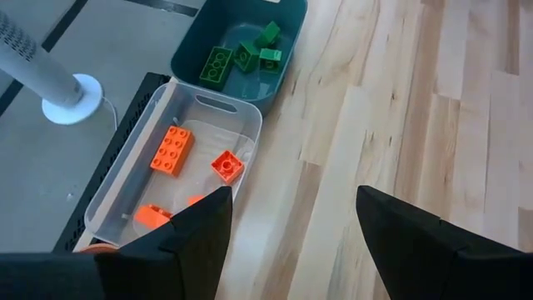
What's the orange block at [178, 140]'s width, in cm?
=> 3.8
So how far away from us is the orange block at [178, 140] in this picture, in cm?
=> 36.9
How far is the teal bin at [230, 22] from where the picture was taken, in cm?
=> 46.0
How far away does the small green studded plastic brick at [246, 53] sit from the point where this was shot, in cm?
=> 41.4
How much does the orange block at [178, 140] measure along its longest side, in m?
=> 0.063
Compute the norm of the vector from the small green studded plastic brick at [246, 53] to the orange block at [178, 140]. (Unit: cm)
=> 16.8
